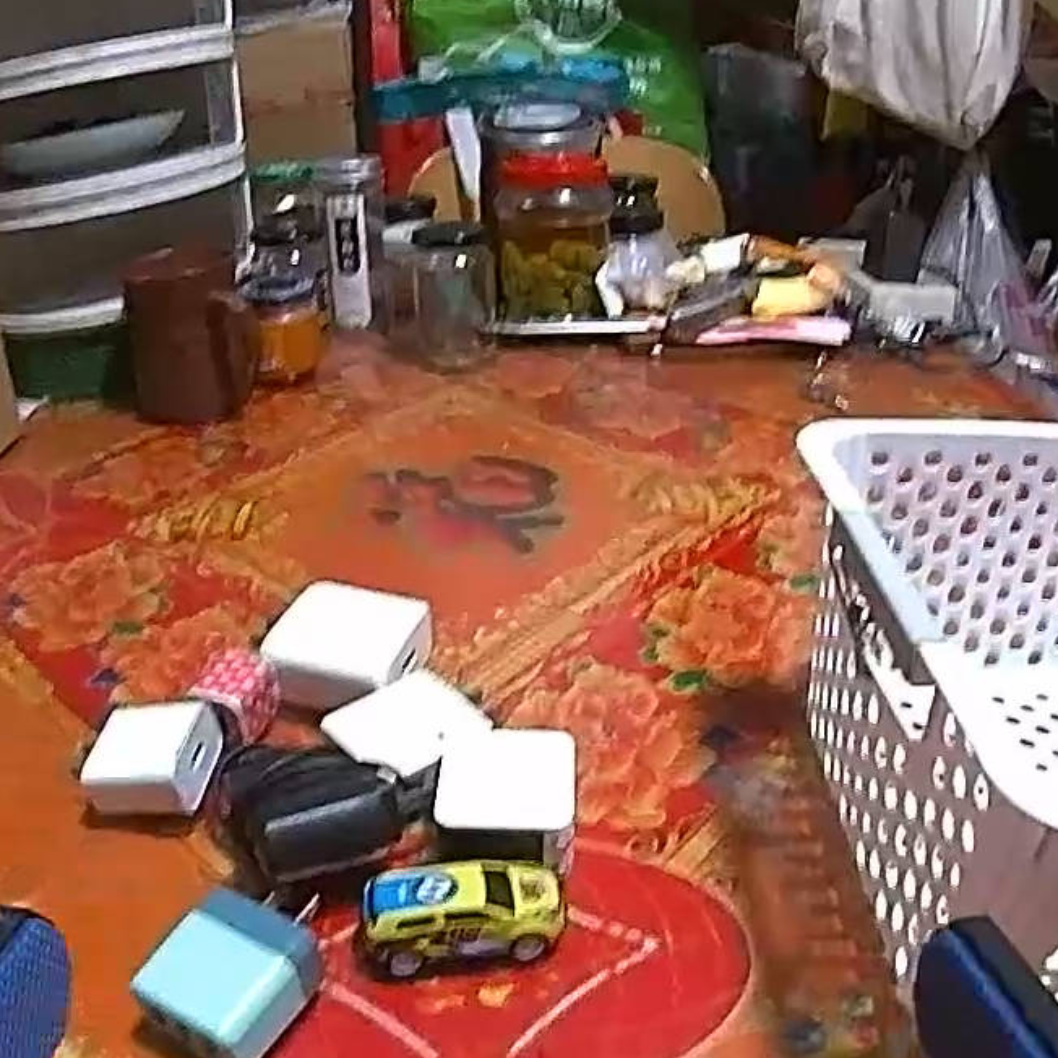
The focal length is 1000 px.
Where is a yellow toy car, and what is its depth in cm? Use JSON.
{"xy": [461, 912], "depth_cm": 29.9}
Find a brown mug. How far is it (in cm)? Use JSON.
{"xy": [185, 336], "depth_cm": 65.2}
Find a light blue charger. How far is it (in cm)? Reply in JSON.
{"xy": [224, 984], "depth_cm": 27.1}
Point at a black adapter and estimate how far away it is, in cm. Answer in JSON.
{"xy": [317, 817], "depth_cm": 31.2}
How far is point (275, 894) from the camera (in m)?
0.320
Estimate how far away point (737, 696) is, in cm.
42.3
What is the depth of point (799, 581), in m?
0.497
